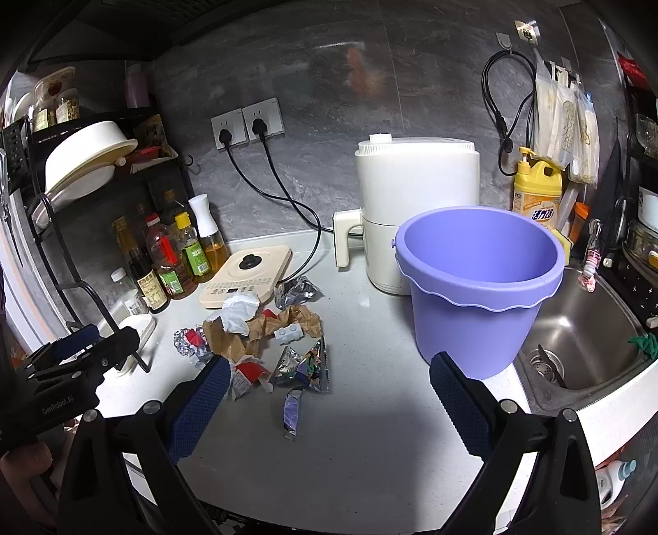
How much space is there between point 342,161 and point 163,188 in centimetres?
49.5

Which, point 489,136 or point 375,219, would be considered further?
point 489,136

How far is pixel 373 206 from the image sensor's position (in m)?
0.363

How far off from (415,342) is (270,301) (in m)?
0.280

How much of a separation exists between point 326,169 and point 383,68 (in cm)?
27.5

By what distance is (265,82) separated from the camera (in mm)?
420

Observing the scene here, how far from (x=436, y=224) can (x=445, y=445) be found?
0.274 m

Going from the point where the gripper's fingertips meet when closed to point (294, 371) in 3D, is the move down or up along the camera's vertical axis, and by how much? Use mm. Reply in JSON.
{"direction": "down", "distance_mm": 69}

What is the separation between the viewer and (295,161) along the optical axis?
52.8 cm

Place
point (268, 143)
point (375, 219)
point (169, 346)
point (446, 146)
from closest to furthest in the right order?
point (446, 146)
point (375, 219)
point (169, 346)
point (268, 143)

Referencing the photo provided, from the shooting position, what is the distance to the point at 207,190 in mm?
582

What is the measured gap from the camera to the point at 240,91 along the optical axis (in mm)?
432

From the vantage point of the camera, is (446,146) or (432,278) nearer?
(432,278)

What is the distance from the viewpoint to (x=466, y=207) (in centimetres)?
30.1

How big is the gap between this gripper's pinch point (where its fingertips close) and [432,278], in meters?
0.116

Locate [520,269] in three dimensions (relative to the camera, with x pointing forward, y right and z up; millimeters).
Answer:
(268, 256, 16)

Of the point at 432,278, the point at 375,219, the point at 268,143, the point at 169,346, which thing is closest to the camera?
the point at 432,278

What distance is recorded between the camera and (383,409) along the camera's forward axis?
267 mm

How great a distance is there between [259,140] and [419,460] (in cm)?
64.6

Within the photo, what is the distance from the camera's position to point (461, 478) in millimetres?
172

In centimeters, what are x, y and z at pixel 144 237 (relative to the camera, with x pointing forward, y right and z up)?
(49.8, -45.9, 11.1)

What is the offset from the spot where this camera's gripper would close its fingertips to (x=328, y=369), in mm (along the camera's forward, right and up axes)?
(202, -2, -83)

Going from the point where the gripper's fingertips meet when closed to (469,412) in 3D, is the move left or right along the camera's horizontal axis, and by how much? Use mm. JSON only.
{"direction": "right", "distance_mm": 48}

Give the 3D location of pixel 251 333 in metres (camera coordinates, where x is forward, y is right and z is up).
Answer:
(0.367, -0.119, -0.078)

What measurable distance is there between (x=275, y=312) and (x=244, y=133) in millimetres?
408

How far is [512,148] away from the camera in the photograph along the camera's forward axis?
0.395m

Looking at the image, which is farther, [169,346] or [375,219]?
[169,346]
